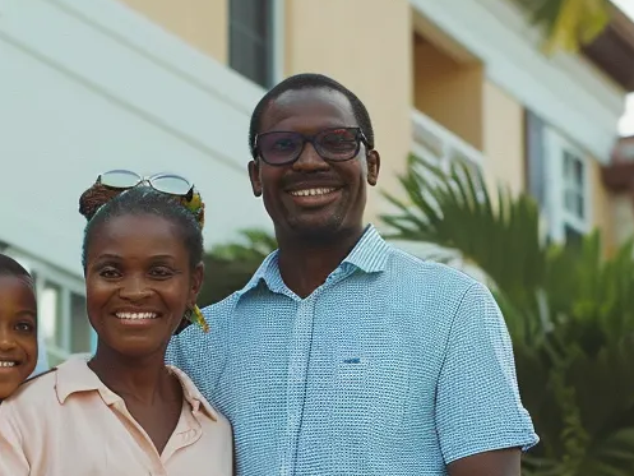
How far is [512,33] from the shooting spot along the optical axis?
16806 mm

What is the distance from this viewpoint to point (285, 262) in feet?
12.2

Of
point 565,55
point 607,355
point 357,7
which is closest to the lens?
point 607,355

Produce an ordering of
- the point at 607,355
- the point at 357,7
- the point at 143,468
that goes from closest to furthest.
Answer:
1. the point at 143,468
2. the point at 607,355
3. the point at 357,7

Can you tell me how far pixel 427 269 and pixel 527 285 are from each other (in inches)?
265

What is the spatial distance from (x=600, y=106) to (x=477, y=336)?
50.6ft

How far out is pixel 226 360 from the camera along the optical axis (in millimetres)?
3656

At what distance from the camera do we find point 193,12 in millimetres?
11631

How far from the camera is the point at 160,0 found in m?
11.4

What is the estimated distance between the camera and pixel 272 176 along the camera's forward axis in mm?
3610

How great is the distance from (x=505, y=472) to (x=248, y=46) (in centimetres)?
920

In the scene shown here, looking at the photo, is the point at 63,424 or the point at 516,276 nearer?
the point at 63,424

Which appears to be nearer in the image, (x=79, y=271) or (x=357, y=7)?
(x=79, y=271)

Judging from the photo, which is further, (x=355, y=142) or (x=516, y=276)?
(x=516, y=276)

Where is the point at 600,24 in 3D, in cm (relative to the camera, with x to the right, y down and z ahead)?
(151, -113, 1171)

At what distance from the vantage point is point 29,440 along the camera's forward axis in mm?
3349

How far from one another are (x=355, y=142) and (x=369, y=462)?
526 mm

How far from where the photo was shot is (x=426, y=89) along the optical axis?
661 inches

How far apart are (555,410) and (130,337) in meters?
6.73

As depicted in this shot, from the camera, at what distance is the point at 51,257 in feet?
32.9

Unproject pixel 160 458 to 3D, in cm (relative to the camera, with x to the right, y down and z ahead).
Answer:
(-24, 34, 335)

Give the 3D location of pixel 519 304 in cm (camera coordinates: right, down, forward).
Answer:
(95, 31, 1027)

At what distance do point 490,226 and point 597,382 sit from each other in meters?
0.94
